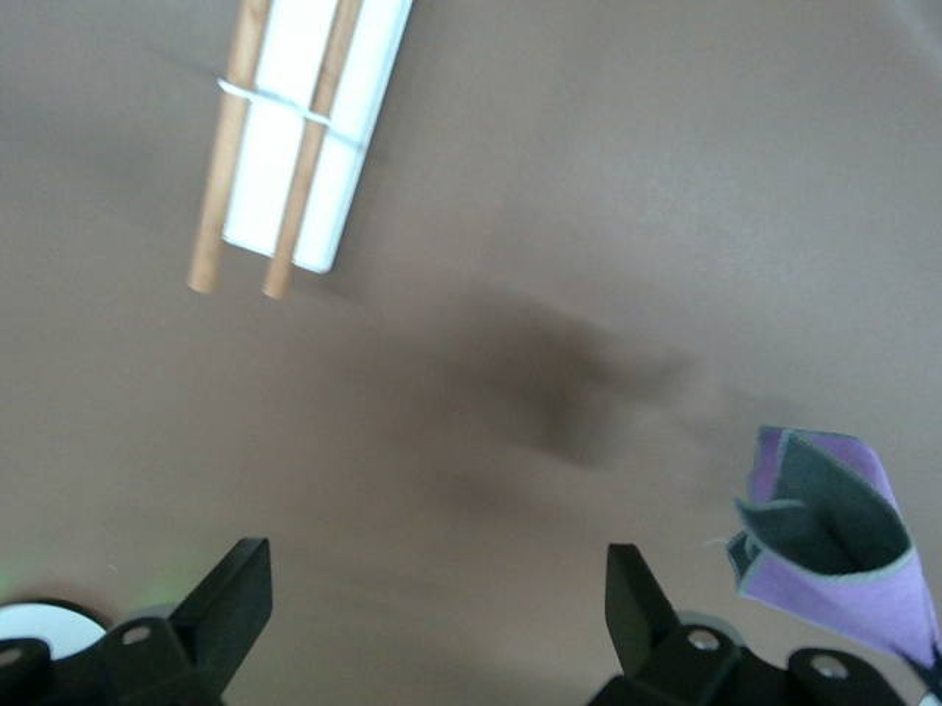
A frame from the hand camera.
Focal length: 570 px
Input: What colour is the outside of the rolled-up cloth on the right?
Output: The outside of the rolled cloth is purple.
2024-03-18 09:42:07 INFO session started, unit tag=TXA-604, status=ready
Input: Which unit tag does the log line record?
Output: The log line records the unit tag TXA-604.
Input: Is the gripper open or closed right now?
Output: The gripper is open, with a wide gap between its two jaws.
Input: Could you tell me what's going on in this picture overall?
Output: A gripper with two black jaws is over a plain brownish-grey surface that has a blurry dark shadow or reflection in the middle. At the upper left there is a bright white, flat object with two wooden sticks and a thin pale band across them. At the lower right is a rolled cloth, and part of a round white object shows at the lower left.
Input: How big is the gap between the gripper tips and the towel at (832, 537) in centimeters?
Output: Estimated at 29.7 centimetres.
